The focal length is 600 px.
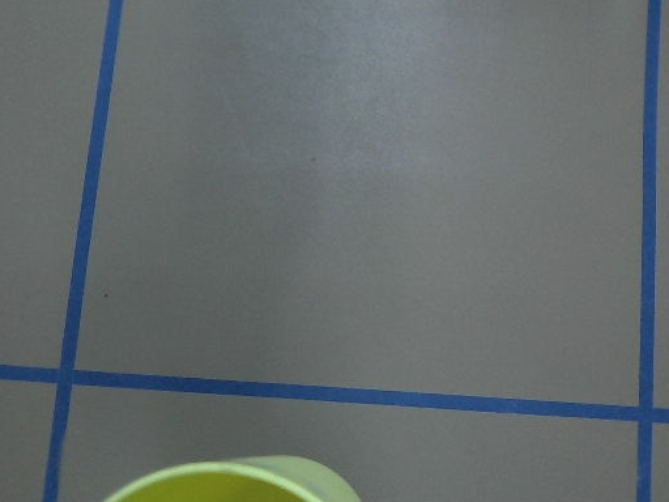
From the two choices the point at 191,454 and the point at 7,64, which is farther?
the point at 7,64

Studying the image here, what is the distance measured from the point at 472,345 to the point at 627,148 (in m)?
0.19

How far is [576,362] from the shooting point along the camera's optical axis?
1.389 feet

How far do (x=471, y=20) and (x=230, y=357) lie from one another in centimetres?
30.5

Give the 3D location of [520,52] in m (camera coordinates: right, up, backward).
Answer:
(0.139, 0.148, -0.453)

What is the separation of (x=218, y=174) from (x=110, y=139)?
82 millimetres

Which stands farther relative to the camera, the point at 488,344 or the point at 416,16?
the point at 416,16

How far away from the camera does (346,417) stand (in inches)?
16.29

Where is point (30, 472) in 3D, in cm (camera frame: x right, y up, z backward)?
(-20.5, -15.0, -40.2)

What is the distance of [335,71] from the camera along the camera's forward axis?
447 mm

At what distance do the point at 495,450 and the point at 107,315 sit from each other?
0.28 metres

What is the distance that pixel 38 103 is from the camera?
1.435 ft

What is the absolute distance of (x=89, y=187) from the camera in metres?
0.43

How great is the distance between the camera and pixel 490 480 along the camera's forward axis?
411mm

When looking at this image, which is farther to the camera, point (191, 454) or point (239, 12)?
point (239, 12)

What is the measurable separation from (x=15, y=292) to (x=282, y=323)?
0.617ft

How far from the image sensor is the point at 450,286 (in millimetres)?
428

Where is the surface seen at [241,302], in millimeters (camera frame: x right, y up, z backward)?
(-66, -36, -422)

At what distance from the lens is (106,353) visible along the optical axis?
0.41 meters

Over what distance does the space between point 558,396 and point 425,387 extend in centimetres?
9.4

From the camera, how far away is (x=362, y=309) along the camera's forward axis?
1.392 ft
